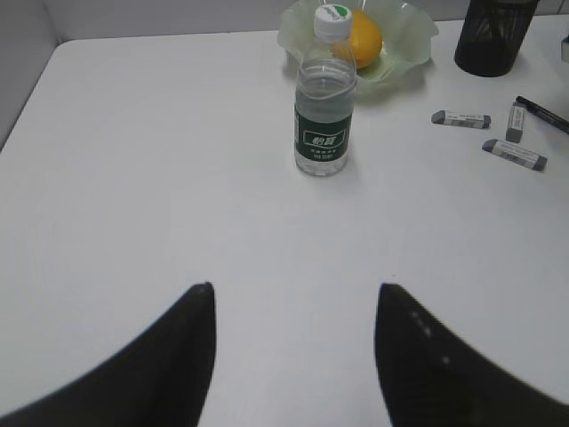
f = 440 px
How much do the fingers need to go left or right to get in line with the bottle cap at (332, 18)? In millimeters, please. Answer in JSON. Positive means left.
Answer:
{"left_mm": -35}
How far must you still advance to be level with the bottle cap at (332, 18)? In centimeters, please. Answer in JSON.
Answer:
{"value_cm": 29.3}
